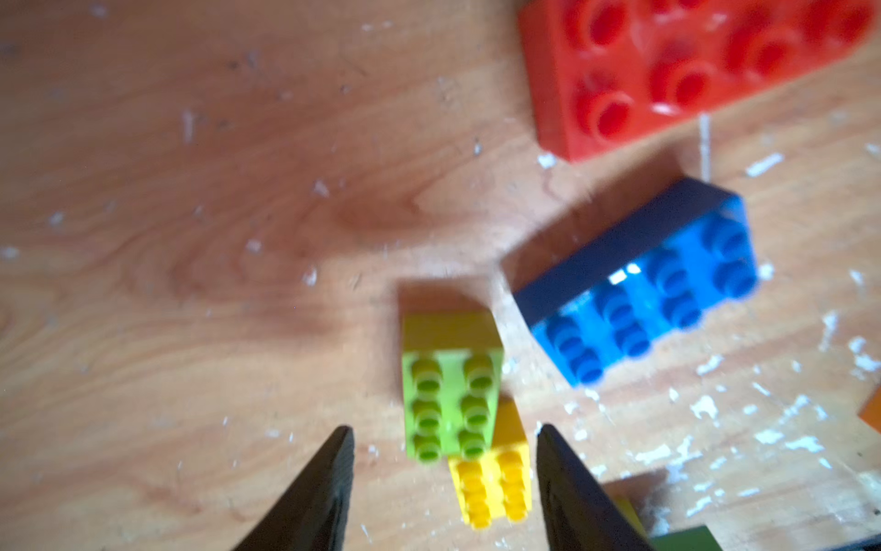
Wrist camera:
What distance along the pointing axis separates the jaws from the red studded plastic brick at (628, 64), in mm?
around 11 millimeters
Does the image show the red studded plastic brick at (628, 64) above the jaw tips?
yes
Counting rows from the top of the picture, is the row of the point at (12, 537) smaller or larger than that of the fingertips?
larger
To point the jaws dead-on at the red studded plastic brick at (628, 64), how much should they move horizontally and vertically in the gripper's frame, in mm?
37 millimeters right, 94 millimeters up
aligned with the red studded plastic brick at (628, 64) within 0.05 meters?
no
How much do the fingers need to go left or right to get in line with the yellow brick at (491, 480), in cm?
1.9 centimeters right
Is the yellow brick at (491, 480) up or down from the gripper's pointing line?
down
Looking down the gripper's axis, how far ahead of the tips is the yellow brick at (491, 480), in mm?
around 13 millimeters
